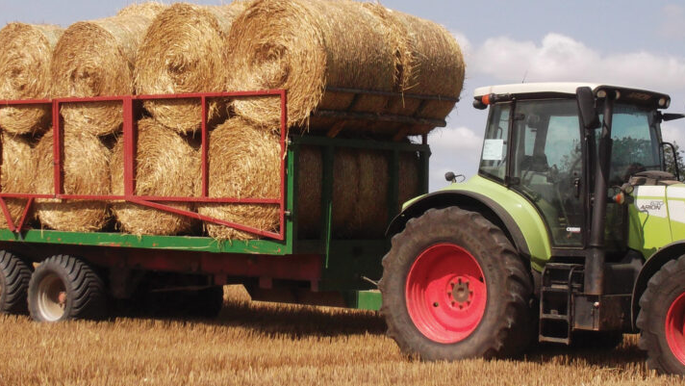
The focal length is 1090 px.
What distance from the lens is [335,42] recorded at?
9.14 meters

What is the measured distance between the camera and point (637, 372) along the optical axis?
7569mm

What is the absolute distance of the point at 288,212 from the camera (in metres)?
9.24

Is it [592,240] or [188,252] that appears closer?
[592,240]

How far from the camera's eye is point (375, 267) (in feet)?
33.2

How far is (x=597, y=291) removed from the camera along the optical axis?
755cm

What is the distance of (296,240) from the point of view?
9343mm

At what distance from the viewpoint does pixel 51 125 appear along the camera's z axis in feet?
37.5

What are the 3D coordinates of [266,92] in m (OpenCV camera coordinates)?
(-0.65, -0.86, 9.33)

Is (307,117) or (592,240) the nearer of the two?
(592,240)

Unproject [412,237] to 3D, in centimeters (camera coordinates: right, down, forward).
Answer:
(54, 34, 850)

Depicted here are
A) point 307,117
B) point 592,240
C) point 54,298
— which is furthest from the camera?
point 54,298

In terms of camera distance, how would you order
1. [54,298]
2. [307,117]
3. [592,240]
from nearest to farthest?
[592,240] < [307,117] < [54,298]

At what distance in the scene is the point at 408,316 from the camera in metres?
8.52

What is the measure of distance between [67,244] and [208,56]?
2.86 m

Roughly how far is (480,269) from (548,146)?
1045mm

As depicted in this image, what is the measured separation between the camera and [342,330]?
10.4 m

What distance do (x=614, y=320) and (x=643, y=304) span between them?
0.36m

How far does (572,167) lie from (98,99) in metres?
4.96

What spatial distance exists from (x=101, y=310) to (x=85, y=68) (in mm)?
2476

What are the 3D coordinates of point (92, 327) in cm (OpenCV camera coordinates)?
(-240, 130, 1055)

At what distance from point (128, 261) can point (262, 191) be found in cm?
233

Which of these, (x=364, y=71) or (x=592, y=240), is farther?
(x=364, y=71)
